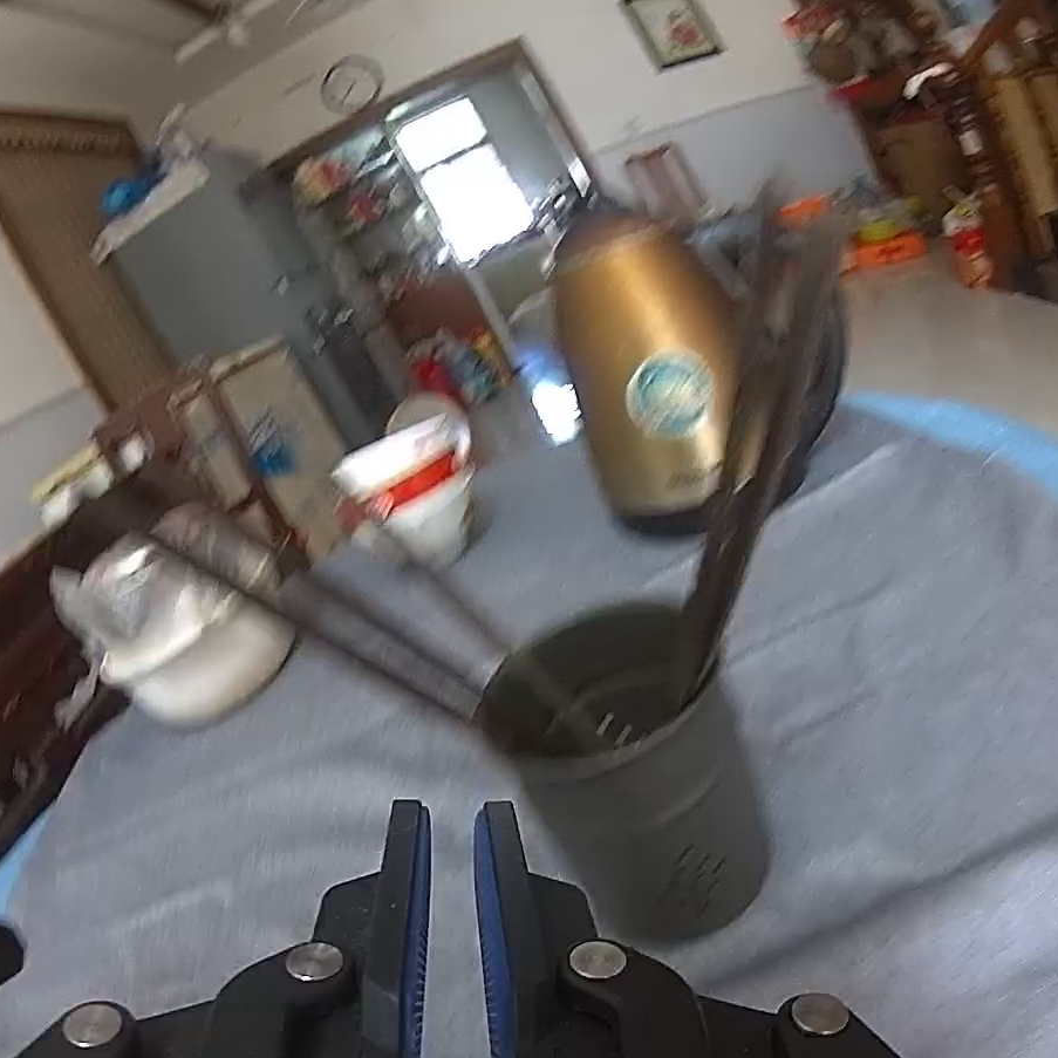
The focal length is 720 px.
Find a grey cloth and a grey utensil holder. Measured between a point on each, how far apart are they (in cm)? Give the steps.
Grey cloth: at (1042, 820), depth ~ 17.9 cm
Grey utensil holder: at (657, 826), depth ~ 19.7 cm
Difference in the image plane ~ 14.7 cm
Depth difference = 19.7 - 17.9 = 1.8 cm
Total distance = sqrt(difference in the image plane**2 + depth difference**2) = sqrt(14.7**2 + 1.8**2) = 14.8 cm
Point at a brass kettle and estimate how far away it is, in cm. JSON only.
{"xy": [644, 323], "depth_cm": 40.5}
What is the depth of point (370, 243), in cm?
419.5
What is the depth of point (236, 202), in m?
2.505
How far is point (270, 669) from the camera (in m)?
0.599
